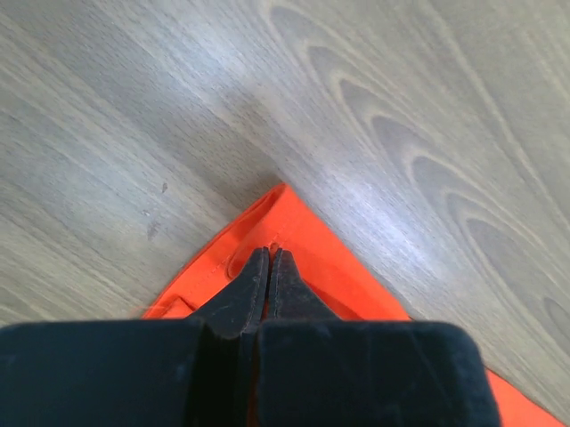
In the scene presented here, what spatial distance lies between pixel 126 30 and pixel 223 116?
5.9 cm

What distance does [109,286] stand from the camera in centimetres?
19.9

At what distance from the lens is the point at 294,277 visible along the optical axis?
0.11 meters

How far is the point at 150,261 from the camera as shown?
19.8 cm

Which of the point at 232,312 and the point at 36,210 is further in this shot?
the point at 36,210

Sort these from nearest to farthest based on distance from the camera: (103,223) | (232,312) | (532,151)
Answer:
(232,312) < (103,223) < (532,151)

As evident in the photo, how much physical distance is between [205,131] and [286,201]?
58 millimetres

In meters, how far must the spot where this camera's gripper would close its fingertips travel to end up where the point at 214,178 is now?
0.07

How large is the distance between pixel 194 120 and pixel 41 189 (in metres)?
0.09

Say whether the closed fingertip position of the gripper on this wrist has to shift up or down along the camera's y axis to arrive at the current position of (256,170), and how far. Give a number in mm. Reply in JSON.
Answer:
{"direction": "up", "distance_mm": 43}

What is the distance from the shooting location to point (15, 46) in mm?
160

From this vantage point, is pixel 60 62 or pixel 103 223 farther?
pixel 103 223

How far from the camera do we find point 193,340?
38 mm

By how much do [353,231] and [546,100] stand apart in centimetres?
14.0

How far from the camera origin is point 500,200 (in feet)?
0.72

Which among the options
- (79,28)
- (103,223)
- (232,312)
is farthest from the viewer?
(103,223)

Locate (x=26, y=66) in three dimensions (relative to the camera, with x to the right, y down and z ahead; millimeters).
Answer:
(-123, -72, 163)

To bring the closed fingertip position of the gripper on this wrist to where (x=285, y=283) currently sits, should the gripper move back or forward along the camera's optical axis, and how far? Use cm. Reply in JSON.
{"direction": "back", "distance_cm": 4.7}

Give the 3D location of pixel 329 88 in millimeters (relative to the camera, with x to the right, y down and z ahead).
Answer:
(22, -70, 187)

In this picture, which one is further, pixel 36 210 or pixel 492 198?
pixel 492 198

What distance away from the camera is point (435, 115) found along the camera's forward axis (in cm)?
19.9

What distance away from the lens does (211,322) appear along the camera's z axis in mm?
75

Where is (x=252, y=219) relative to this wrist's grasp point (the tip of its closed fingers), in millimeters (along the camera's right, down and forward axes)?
(-14, -16, 48)

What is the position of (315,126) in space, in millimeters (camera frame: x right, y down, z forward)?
(15, -50, 191)

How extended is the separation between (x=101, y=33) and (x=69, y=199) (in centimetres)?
8.5

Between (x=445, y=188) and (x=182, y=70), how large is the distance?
16.5 centimetres

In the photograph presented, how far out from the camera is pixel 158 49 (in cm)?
16.9
